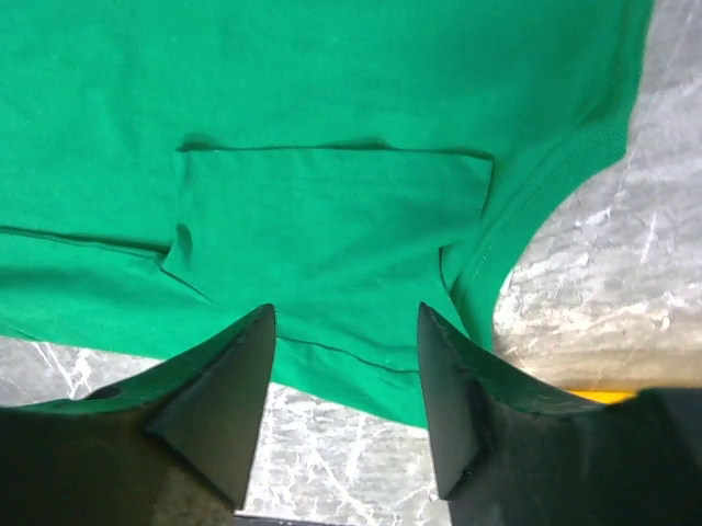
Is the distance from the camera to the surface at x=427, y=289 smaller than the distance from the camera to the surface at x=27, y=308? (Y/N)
Y.

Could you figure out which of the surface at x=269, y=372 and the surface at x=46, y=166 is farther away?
surface at x=46, y=166

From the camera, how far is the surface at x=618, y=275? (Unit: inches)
9.1

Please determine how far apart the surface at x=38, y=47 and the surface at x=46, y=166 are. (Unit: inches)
2.8

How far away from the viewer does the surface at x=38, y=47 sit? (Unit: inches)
8.5

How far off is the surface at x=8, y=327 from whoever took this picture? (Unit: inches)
13.6

